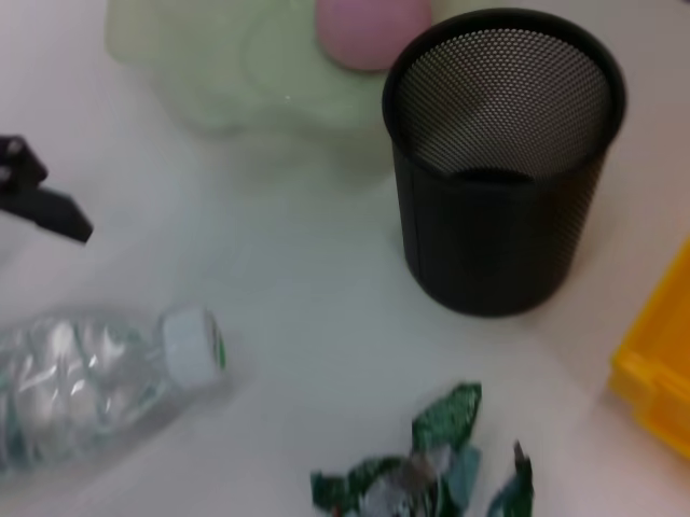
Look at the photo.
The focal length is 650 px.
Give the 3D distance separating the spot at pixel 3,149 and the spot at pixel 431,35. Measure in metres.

0.166 m

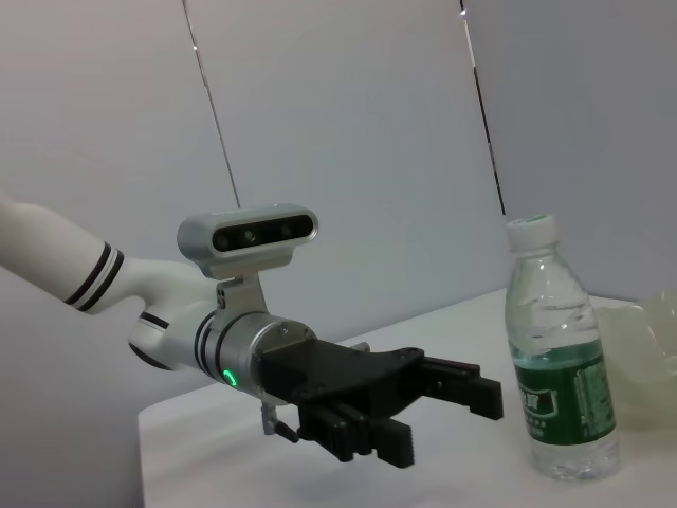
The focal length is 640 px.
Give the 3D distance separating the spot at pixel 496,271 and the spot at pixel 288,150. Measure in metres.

0.380 m

